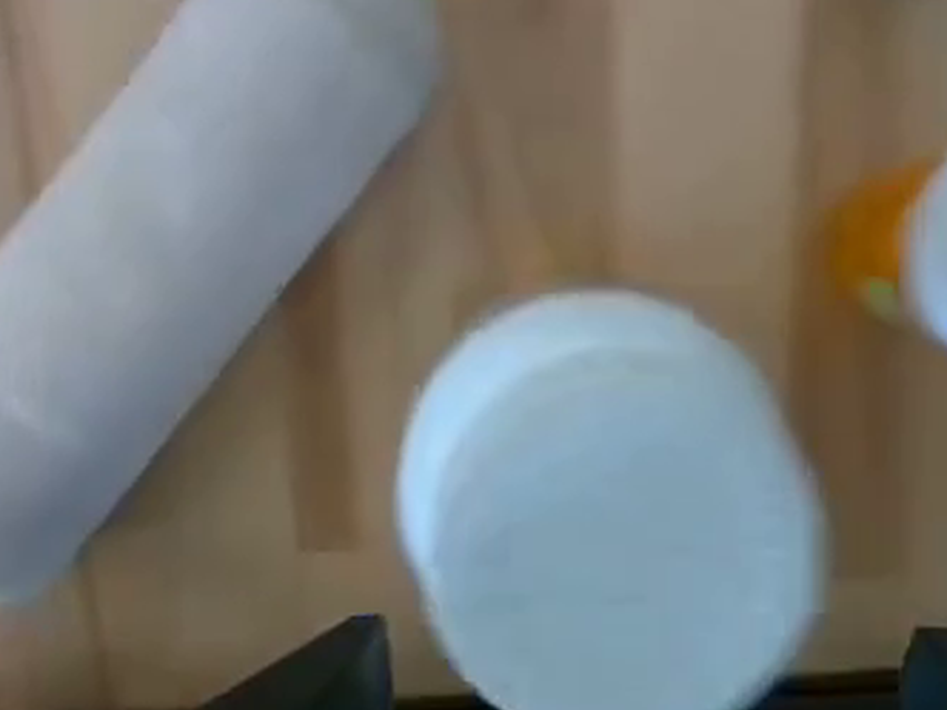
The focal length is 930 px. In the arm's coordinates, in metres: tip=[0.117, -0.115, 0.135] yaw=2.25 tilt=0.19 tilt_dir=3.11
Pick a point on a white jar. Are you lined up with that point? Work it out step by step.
White jar: pixel (614, 517)
Going straight down, the gripper lands at: (649, 657)
Error right in the picture ≈ -0.004 m
Error up in the picture ≈ 0.017 m
Picture right, in the arm's axes = (cos(yaw), sin(yaw)) = (cos(2.25), sin(2.25)) = (-0.628, 0.778)
Picture up, in the arm's axes = (-sin(yaw), cos(yaw)) = (-0.778, -0.628)
Move = error right · picture right + error up · picture up = -0.004 · (-0.628, 0.778) + 0.017 · (-0.778, -0.628) = (-0.011, -0.014) m
Target = tip + move = (0.117, -0.115) + (-0.011, -0.014) = (0.106, -0.129) m
Length of the move = √((-0.011)² + (-0.014)²) = 0.018 m
Lined up (within 0.02 m)? 0.018 < 0.02, so yes
